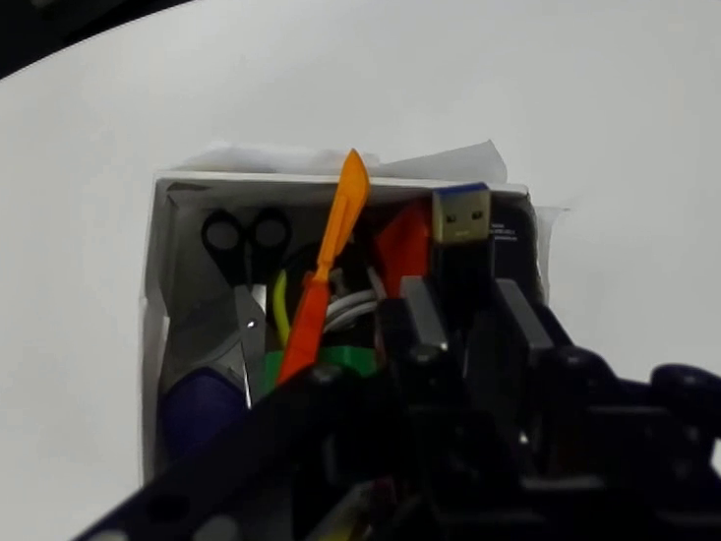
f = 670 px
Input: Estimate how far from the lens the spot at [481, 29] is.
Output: About 425 mm
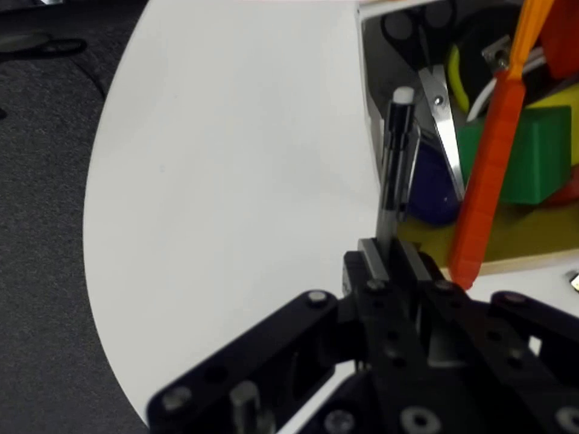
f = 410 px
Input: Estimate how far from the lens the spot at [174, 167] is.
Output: About 378 mm
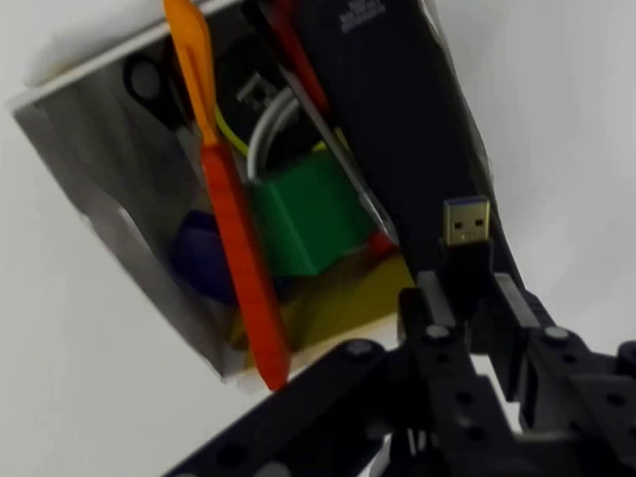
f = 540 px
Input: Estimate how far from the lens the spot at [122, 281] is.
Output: About 401 mm
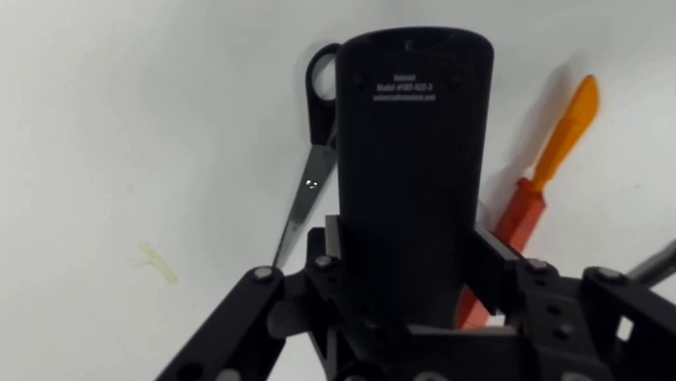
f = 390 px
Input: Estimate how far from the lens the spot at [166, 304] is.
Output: About 278 mm
